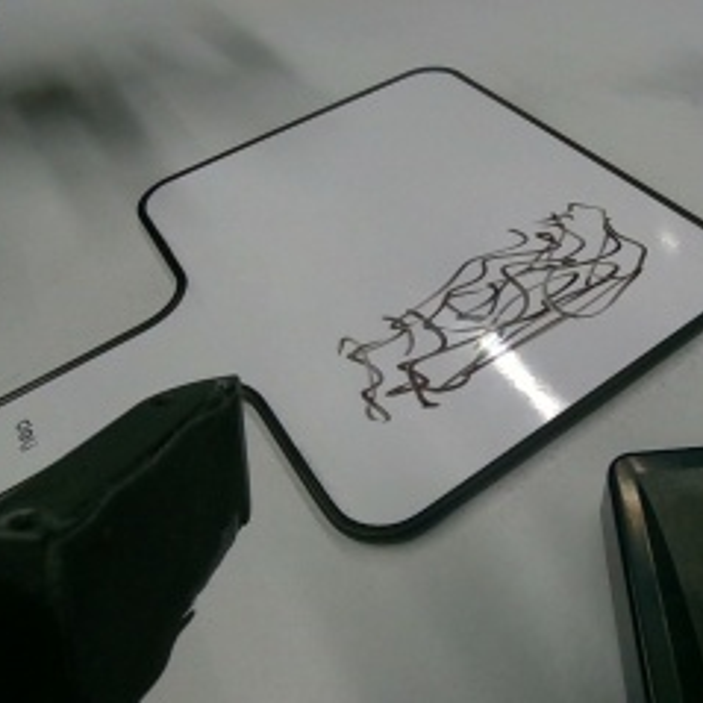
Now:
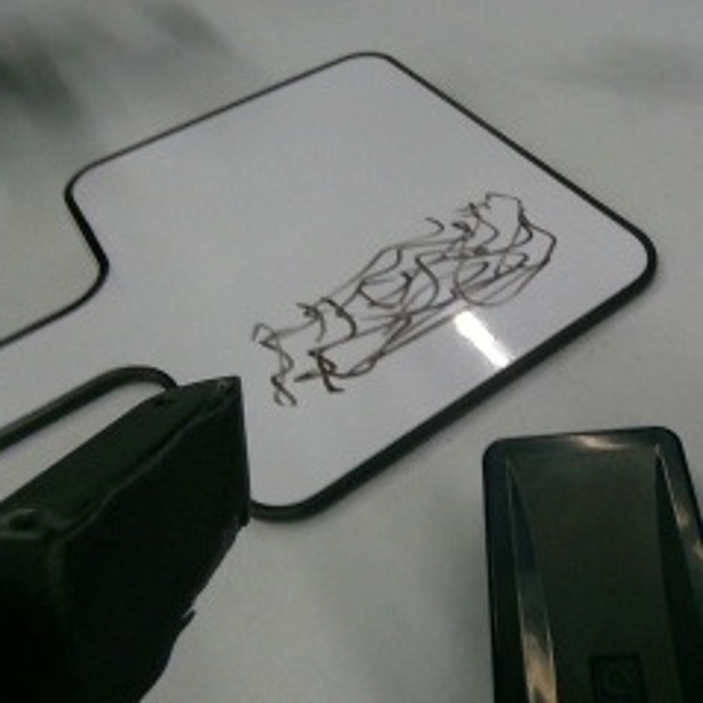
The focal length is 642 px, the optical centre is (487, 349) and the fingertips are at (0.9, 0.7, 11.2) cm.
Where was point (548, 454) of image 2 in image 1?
[680, 468]
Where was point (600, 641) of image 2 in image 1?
out of view
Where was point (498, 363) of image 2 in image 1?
[598, 376]
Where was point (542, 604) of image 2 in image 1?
[692, 626]
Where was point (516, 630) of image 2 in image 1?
[665, 654]
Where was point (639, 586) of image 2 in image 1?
out of view
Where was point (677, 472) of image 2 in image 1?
out of view
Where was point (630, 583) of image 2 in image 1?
out of view
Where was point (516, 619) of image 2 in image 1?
[664, 641]
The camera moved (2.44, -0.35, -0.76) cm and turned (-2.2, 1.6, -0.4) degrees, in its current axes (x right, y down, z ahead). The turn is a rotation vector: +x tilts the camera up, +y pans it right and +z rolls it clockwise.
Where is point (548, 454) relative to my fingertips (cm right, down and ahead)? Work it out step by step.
Same point in image 1: (680, 468)
Lens distortion: small
With the camera's turn undone = (680, 468) rotated by (2.2, -1.6, 0.4) degrees = (659, 443)
Parallax in x = 659 − 548 = 111 px
Pixels from centre = 659 − 487 = 172 px
Depth = (focal length × move right − pixels from centre × move ahead) ÷ parallax = (642 × 2.44 − 172 × (-0.76)) ÷ 111 = (1566.48 − (-130.72)) ÷ 111 = 1697.2 ÷ 111 = 15.3 cm
Right of the camera = (x − centre x) × depth ÷ focal length = (548 − 487) × 15.3 ÷ 642 = 1.5 cm
Down from the camera = (y − centre y) × depth ÷ focal length = (454 − 349) × 15.3 ÷ 642 = 2.5 cm
From the fingertips = (right, down, depth) − fingertips = (1.5, 2.5, 15.3) − (0.9, 0.7, 11.2) = (0.6, 1.8, 4.1) cm
Would closing now pinch that exact spot? no
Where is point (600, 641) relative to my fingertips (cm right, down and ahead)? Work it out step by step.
Same point in image 1: out of view, so can't triangulate
Depth by eye ≈ 13.0 cm
Right of the camera = (x − centre x) × depth ÷ focal length = (600 − 487) × 13.0 ÷ 642 = 2.3 cm
Down from the camera = (y − centre y) × depth ÷ focal length = (641 − 349) × 13.0 ÷ 642 = 5.9 cm
From the fingertips = (right, down, depth) − fingertips = (2.3, 5.9, 13.0) − (0.9, 0.7, 11.2) = (1.4, 5.2, 1.8) cm
Would closing now pinch that exact spot? no
